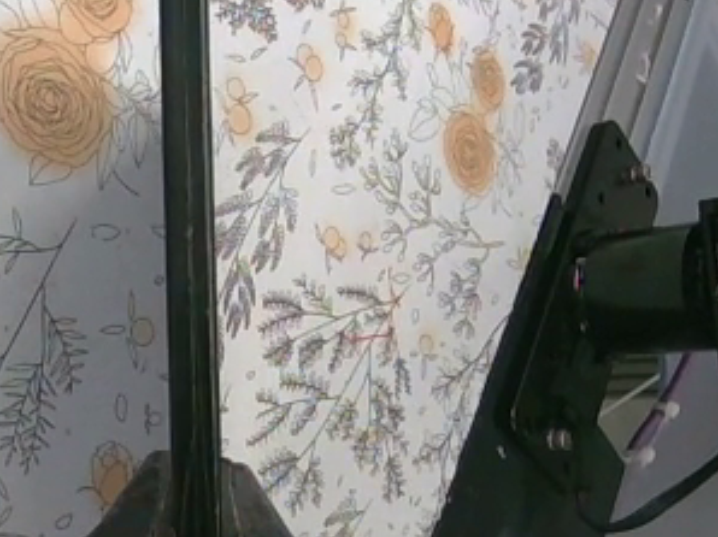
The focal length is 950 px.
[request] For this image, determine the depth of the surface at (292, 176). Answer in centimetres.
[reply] 35.7 centimetres
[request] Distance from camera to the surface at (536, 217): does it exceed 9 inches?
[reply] yes
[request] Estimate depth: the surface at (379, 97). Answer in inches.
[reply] 15.9 inches
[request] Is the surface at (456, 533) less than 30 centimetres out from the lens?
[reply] no
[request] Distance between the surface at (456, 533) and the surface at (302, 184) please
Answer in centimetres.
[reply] 16.6 centimetres
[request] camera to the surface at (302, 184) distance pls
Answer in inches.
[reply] 14.2 inches
